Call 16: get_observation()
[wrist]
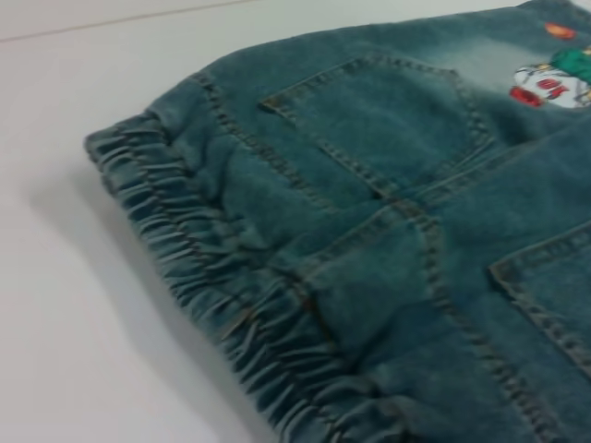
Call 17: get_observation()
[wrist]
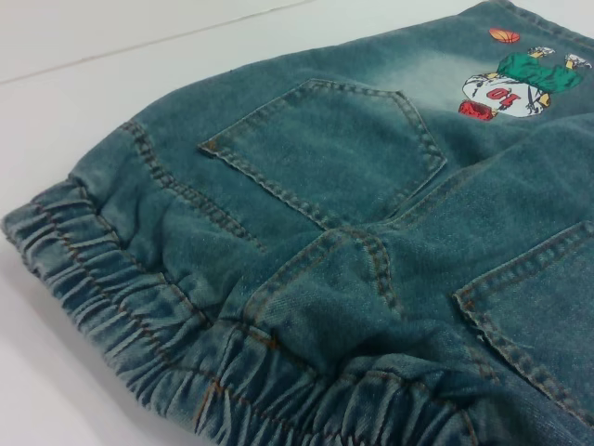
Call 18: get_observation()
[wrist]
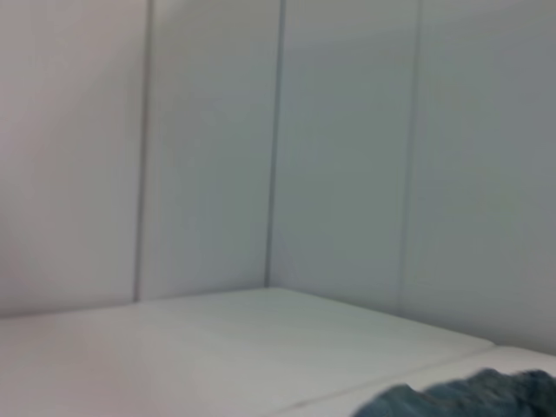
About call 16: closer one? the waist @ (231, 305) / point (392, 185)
The waist @ (231, 305) is closest.
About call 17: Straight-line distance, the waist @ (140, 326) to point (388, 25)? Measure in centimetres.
approx 38.4 centimeters
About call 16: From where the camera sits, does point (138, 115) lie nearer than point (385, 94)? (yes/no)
yes
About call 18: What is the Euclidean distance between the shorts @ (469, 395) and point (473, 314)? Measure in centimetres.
Roughly 52.6 centimeters in a straight line.
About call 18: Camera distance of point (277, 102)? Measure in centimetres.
Close to 138.2 centimeters.
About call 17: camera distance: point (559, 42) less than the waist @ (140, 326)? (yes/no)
no
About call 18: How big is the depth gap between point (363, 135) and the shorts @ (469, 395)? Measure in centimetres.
Looks like 67.0 centimeters.
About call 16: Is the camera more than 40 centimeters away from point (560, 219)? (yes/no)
no
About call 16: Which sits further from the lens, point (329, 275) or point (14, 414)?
Point (329, 275) is the more distant one.
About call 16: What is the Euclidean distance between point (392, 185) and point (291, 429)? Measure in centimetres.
Straight line: 15.8 centimeters.
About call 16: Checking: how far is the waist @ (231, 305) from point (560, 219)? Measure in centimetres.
Close to 18.7 centimeters.
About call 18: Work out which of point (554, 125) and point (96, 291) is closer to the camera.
Point (554, 125) sits closer.
